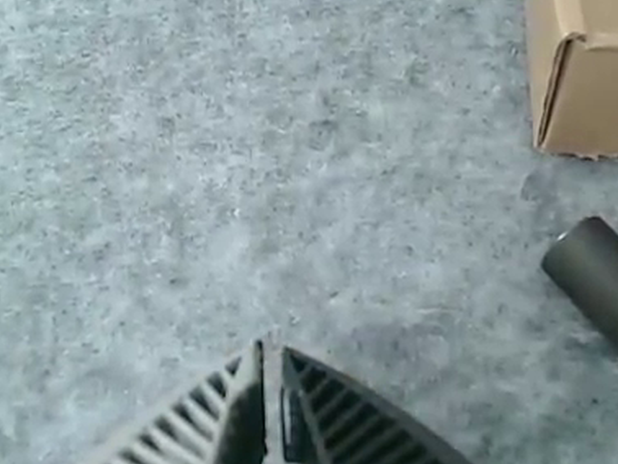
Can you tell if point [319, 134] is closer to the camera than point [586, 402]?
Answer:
No
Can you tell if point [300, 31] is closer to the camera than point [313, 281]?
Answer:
No
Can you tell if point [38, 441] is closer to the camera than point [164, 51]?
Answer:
Yes
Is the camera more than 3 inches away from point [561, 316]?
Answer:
Yes
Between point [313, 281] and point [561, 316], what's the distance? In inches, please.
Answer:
2.2 inches
